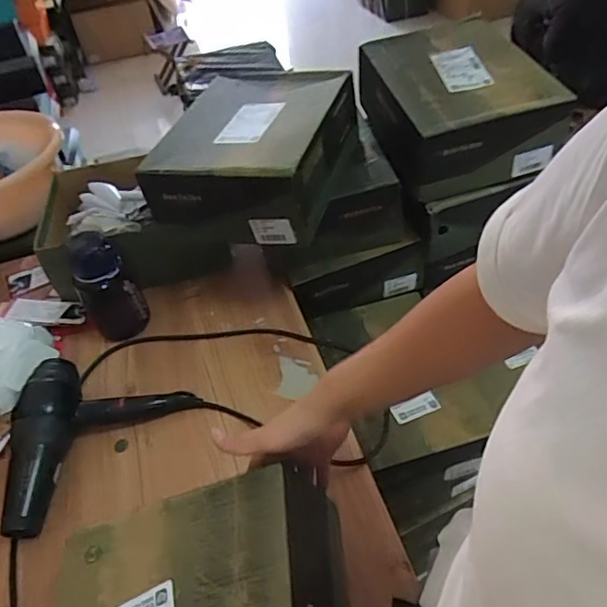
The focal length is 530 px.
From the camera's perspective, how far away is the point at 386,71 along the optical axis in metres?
0.921

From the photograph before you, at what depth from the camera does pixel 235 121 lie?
82.3 centimetres

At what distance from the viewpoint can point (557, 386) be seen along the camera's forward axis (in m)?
0.226

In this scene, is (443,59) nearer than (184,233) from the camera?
No

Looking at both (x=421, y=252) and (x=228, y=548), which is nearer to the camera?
(x=228, y=548)

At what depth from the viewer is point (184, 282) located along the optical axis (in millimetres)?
984

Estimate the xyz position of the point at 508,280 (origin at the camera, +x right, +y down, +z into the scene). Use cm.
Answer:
(12.4, -1.4, 32.1)

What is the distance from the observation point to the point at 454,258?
102.3 centimetres

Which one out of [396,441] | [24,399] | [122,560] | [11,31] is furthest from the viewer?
[11,31]

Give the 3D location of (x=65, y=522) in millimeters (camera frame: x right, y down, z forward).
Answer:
(-313, 288, 698)

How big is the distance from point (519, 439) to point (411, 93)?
0.767 m

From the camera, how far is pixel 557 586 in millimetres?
197

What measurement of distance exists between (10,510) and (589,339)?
0.700 m

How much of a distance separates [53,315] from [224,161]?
17.12 inches

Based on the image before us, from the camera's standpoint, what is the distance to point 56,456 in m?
0.723

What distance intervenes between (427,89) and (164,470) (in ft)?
2.390

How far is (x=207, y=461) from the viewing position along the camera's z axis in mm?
731

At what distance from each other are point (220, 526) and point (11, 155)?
1244mm

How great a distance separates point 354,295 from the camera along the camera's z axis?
3.277 feet

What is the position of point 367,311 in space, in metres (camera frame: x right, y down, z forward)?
(0.123, 0.015, 1.016)

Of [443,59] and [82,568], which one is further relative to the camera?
[443,59]

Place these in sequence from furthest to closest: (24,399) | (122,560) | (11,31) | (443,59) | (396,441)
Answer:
(11,31), (443,59), (396,441), (24,399), (122,560)

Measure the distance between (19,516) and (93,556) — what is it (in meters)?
0.197
